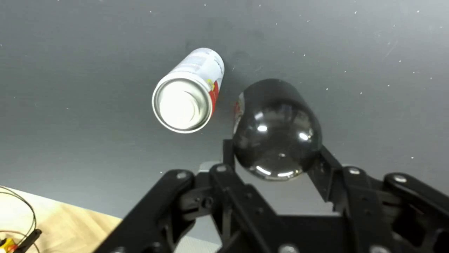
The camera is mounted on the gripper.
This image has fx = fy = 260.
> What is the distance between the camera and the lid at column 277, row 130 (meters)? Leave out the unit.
0.136
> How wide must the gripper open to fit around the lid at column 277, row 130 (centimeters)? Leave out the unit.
4.9
